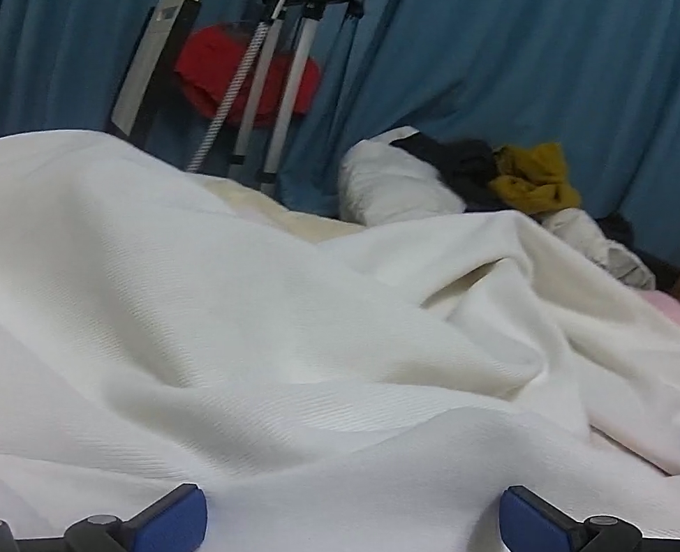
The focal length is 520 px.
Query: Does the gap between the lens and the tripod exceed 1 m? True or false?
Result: True.
